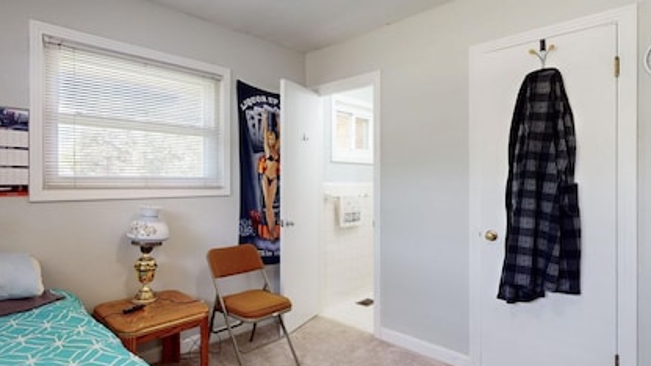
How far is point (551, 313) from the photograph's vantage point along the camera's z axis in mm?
2492

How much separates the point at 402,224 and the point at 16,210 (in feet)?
8.52

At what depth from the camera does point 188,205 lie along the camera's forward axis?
8.69ft

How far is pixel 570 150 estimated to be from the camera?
2.42m

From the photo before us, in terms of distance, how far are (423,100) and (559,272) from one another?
1372 mm

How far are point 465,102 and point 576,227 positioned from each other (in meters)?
0.98

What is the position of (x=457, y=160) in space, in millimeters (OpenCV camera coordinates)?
(860, -158, 2790)

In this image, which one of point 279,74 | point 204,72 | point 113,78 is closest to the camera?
point 113,78

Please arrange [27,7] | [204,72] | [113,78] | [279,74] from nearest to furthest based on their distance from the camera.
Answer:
[27,7] → [113,78] → [204,72] → [279,74]

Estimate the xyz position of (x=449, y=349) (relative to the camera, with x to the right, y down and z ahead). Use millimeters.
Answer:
(822, 1166, 2839)

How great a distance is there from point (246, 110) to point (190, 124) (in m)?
0.51

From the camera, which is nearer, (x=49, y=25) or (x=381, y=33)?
(x=49, y=25)

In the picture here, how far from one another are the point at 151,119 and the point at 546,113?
248 cm

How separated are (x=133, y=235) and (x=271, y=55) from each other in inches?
79.4

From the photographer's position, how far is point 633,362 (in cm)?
227

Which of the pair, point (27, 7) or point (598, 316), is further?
point (598, 316)

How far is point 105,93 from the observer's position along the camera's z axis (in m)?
2.21

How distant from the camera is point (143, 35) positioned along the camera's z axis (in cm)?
237

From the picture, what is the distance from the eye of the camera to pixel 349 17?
2.93 m

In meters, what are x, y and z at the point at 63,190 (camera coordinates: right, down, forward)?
(-1.57, 0.04, 1.98)

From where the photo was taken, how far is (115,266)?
2.22 meters

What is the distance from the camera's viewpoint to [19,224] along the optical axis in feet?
5.93
